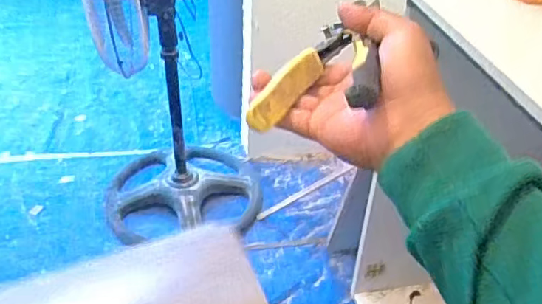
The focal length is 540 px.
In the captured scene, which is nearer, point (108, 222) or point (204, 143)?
point (108, 222)

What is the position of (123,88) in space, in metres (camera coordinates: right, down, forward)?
(-0.611, -0.265, 2.235)

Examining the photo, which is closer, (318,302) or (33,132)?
(318,302)

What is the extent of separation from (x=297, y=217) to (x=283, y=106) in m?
1.307

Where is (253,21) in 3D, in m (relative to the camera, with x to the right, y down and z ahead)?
(-0.053, -0.395, 1.633)

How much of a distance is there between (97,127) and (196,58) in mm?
455

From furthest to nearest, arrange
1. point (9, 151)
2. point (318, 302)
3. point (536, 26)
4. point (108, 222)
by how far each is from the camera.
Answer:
point (9, 151) > point (108, 222) > point (318, 302) > point (536, 26)

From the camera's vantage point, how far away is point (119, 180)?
177.7 centimetres

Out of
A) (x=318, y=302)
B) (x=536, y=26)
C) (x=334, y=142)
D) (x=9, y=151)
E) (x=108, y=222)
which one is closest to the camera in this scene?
(x=334, y=142)

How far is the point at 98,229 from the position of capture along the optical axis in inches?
63.89

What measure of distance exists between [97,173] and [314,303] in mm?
853

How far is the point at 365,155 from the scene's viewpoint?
35.6 centimetres

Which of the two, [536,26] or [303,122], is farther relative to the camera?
[536,26]

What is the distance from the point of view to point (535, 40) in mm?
758

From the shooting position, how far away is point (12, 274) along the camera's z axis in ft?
4.804

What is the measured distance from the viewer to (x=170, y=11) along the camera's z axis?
133.4cm

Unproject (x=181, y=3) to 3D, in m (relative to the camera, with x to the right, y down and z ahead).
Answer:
(-0.343, -0.569, 2.062)

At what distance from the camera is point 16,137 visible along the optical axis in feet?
6.524

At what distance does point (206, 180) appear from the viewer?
66.38 inches

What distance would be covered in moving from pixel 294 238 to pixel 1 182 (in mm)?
972

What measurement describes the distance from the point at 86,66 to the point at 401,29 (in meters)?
2.319

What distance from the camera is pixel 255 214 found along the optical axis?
66.69 inches

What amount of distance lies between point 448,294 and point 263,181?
1.513 metres
